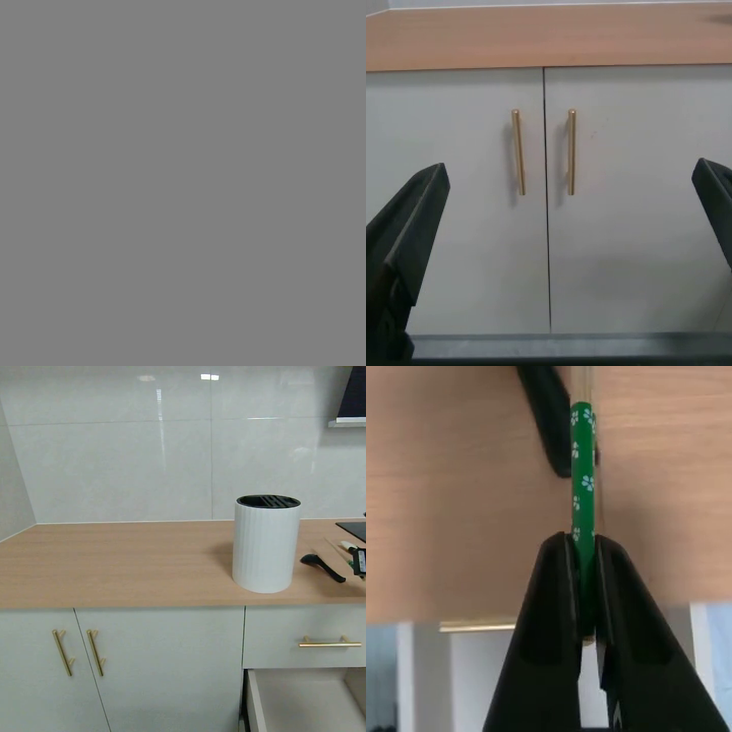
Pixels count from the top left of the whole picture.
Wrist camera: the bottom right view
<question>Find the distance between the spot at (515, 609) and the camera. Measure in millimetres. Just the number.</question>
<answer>175</answer>
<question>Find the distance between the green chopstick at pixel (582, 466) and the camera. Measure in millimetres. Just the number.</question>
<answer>122</answer>
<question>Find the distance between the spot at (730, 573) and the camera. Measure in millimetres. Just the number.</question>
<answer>167</answer>
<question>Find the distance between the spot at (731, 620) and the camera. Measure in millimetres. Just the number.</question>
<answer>862</answer>
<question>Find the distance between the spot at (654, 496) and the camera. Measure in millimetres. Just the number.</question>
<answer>172</answer>
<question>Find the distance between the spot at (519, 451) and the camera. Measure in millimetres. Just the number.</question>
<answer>182</answer>
